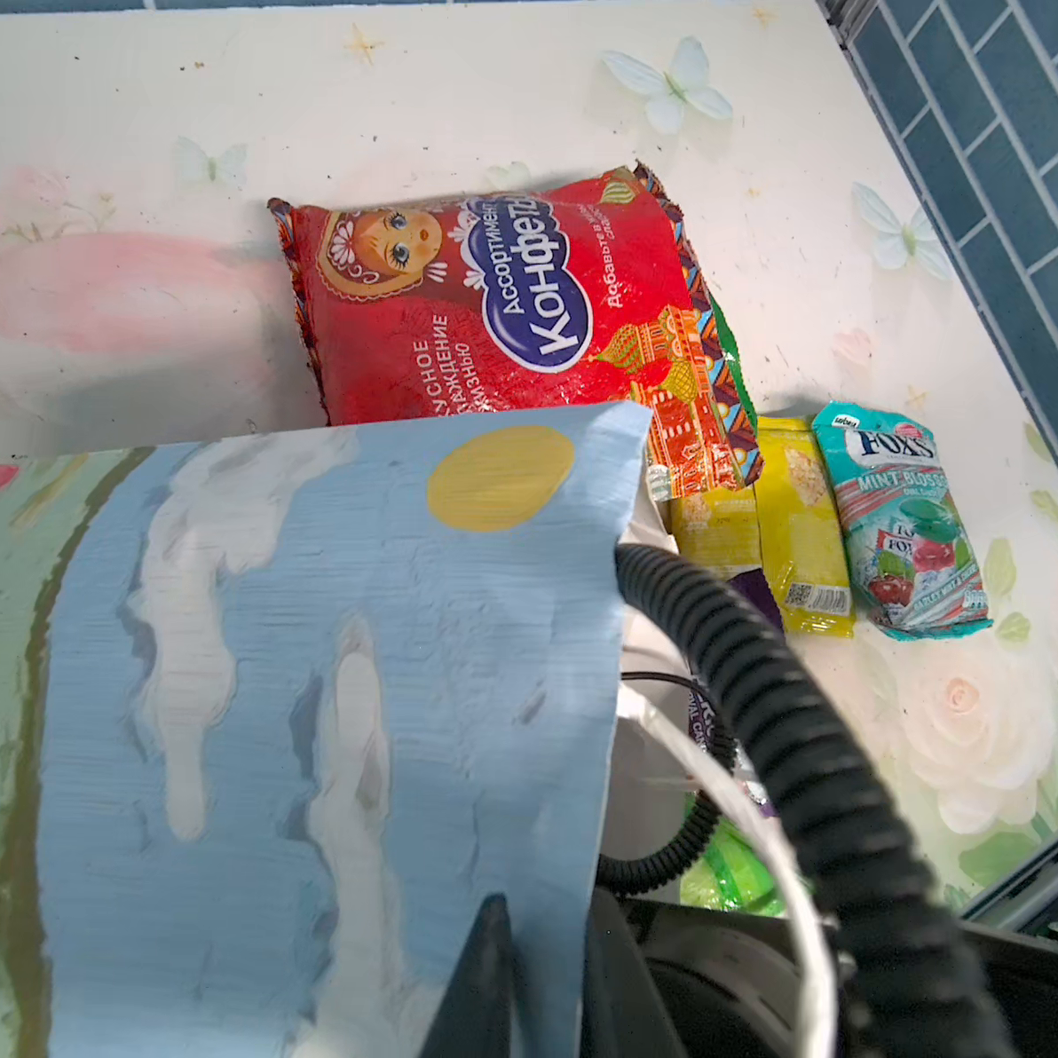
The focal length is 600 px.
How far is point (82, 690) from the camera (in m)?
0.125
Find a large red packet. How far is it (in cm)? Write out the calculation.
Pixel: (505, 301)
Endpoints: (312, 363), (717, 324)
Span in the image = sqrt((717 - 312)^2 + (363 - 324)^2) = 407 px
Physical span: about 22.4 cm
Depth = focal length * physical span / span in the image = 600 * 22.4 / 407 = 33.0 cm
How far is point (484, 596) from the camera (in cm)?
10.6
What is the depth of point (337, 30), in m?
0.418
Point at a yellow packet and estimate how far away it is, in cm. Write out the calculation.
Pixel: (807, 572)
Endpoints: (777, 418), (817, 632)
Span in the image = sqrt((817 - 777)^2 + (632 - 418)^2) = 218 px
Physical span: about 14.0 cm
Depth = focal length * physical span / span in the image = 600 * 14.0 / 218 = 38.5 cm
